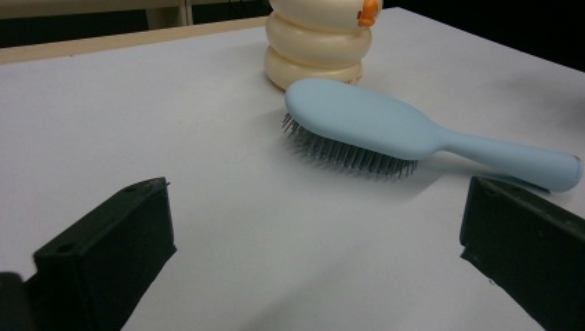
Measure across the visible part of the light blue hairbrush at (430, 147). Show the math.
Physical size ~ 22.2 cm
Edge pixels: (287, 110), (574, 184)
Size in pixels = sqrt((574 - 287)**2 + (184 - 110)**2) = 296 px
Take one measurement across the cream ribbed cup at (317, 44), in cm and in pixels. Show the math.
Physical size ~ 9.3 cm
Edge pixels: (269, 44), (370, 44)
Size in pixels = 370 - 269 = 101 px
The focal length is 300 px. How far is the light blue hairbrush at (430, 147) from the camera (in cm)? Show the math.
Distance = focal length * physical size / size in pixels = 300 * 22.2 / 296 = 22.5 cm
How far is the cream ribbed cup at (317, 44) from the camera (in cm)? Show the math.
Distance = focal length * physical size / size in pixels = 300 * 9.3 / 101 = 27.6 cm
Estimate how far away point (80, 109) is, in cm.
24.1
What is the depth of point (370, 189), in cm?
21.9
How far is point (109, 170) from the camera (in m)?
0.20
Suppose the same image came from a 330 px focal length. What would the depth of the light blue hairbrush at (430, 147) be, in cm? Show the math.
Distance = focal length * physical size / size in pixels = 330 * 22.2 / 296 = 24.8 cm
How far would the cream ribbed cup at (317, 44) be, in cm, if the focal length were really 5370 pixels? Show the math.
Distance = focal length * physical size / size in pixels = 5370 * 9.3 / 101 = 494.5 cm
